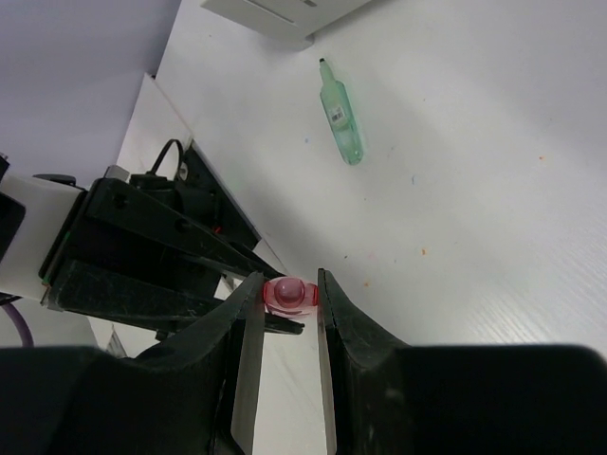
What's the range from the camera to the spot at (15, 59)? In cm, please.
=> 51.5
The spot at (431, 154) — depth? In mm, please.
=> 321
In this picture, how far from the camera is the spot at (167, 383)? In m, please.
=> 0.046
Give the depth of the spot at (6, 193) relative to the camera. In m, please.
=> 0.167
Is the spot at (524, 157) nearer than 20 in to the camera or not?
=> Yes
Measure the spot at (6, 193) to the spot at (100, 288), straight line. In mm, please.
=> 59
